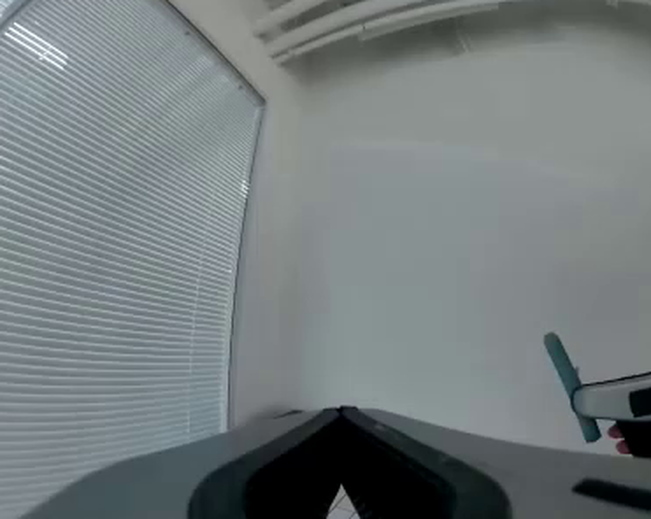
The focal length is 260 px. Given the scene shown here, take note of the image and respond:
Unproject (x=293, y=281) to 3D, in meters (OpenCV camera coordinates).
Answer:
(-0.148, 0.102, 1.225)

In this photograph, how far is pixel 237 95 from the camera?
112.5 centimetres

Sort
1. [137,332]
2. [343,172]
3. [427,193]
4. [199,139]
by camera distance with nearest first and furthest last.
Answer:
[137,332], [199,139], [427,193], [343,172]

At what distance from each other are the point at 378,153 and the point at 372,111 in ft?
0.973

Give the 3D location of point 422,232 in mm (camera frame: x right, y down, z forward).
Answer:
(390, -114, 1037)

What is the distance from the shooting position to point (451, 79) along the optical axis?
1184 mm

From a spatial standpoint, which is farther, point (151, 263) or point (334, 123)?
point (334, 123)

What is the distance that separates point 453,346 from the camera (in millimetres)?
861

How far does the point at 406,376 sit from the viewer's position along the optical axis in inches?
35.34

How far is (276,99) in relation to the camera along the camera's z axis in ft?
4.465

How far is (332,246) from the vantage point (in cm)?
119.1

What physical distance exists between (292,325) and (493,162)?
1135 mm

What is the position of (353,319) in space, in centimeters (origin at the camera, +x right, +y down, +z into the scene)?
(11.4, 24.6, 105.0)

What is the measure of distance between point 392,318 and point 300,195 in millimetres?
773

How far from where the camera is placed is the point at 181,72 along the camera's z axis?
33.41 inches

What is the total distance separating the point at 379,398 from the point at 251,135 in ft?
4.225

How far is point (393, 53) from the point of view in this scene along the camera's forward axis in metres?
1.409

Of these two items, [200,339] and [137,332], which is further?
[200,339]

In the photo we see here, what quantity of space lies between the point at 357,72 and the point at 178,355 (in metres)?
1.762

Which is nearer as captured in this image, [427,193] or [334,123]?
[427,193]

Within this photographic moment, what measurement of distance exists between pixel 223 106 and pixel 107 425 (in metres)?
1.235

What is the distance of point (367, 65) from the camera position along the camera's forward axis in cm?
146.1

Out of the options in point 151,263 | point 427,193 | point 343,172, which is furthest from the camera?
point 343,172
